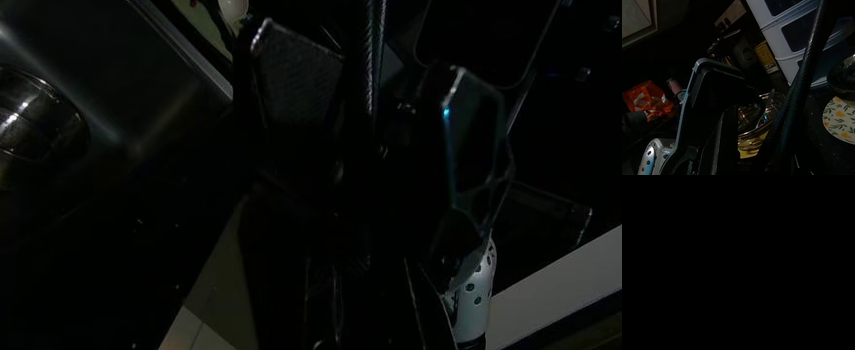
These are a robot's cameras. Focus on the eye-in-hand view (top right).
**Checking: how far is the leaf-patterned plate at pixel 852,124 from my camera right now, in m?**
0.301

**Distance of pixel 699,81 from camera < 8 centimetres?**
no

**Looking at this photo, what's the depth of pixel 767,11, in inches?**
17.7

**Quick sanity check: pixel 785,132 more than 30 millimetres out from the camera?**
yes

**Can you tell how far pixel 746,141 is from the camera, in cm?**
37.3

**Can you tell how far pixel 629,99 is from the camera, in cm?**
125.9

